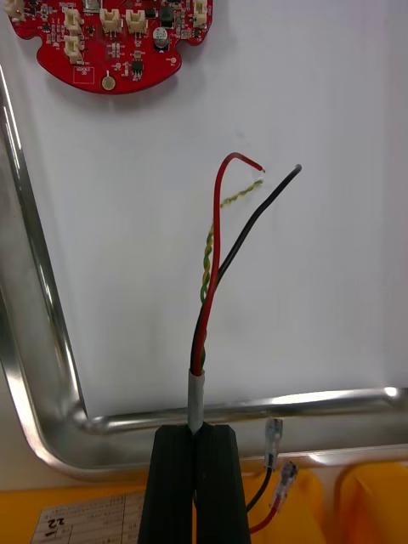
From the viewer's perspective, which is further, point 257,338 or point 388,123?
point 257,338

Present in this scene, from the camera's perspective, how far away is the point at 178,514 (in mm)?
74

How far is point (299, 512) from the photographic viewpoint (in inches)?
7.95

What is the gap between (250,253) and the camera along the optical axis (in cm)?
18.6

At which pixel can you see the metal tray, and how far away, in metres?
(35, 341), 0.184 metres

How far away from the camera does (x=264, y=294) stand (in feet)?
0.63

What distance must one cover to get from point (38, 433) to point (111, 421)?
44mm

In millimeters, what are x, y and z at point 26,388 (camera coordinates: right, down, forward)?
(-92, 63, 180)

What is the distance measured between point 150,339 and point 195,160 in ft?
0.35

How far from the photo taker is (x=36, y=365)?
0.19 m

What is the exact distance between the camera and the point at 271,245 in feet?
0.60

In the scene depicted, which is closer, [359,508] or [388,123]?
[388,123]

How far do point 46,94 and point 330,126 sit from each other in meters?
0.14

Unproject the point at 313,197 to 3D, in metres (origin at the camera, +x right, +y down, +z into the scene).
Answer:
(0.062, -0.039, 0.177)

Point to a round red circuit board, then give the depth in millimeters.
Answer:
(110, 42), 147 millimeters

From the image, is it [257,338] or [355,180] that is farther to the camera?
[257,338]

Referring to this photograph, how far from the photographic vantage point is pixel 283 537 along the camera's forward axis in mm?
184

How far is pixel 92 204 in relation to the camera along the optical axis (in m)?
0.18

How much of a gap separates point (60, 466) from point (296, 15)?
0.876 feet
